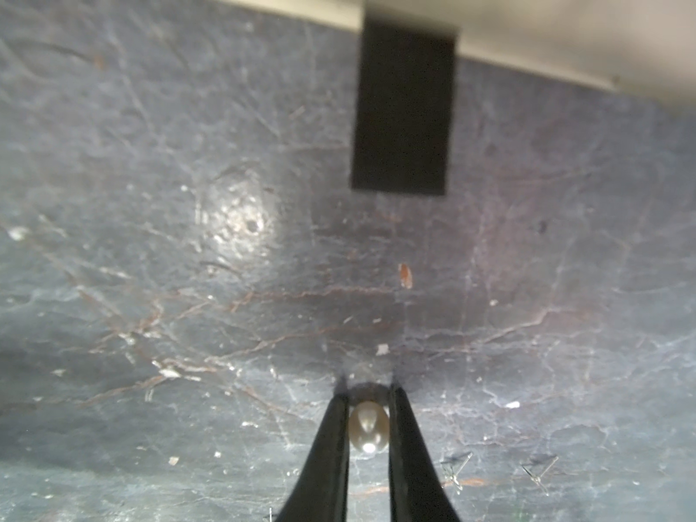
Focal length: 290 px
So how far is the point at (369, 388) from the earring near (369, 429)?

around 1 cm

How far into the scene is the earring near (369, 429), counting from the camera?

around 9 cm

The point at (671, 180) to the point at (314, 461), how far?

around 10 cm

